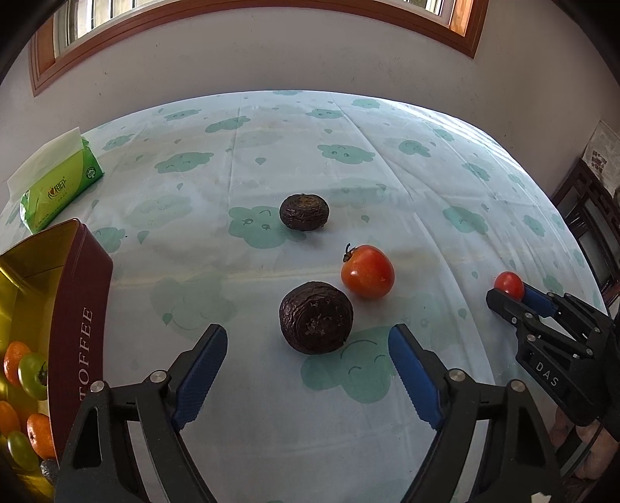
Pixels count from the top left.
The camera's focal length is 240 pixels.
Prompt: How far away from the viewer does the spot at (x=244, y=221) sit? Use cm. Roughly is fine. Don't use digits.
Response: Eighteen centimetres

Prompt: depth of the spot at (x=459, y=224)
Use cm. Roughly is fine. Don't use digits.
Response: Twenty-one centimetres

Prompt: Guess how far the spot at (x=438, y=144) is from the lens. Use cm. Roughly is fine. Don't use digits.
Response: Thirty-two centimetres

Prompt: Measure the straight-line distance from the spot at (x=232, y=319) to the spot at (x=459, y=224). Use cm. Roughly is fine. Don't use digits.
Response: Twenty-three centimetres

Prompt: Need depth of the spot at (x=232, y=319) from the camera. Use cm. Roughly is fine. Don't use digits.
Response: Fourteen centimetres

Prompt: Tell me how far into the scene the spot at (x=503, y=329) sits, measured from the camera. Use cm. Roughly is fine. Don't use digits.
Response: Fifteen centimetres

